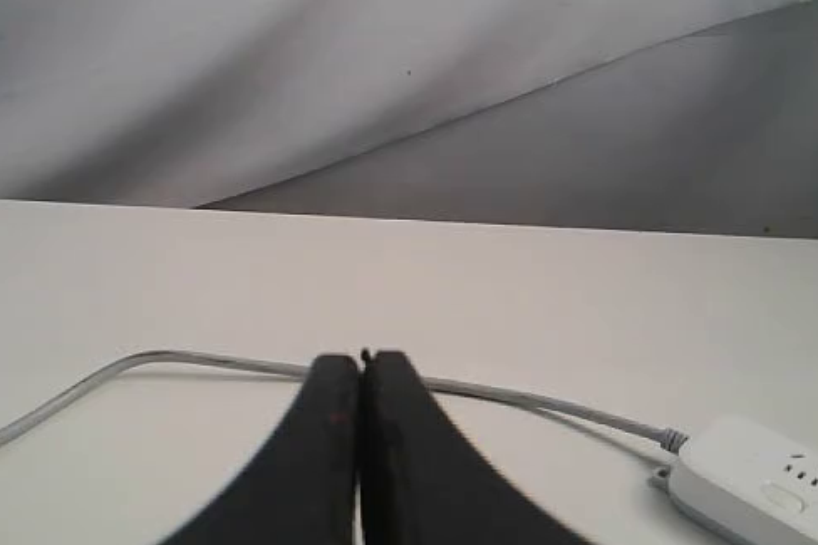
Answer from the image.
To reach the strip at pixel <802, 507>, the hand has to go right.
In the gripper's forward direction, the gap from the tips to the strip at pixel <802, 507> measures 21 centimeters.
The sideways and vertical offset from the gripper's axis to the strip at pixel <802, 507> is 20 centimeters to the right and 18 centimeters down.
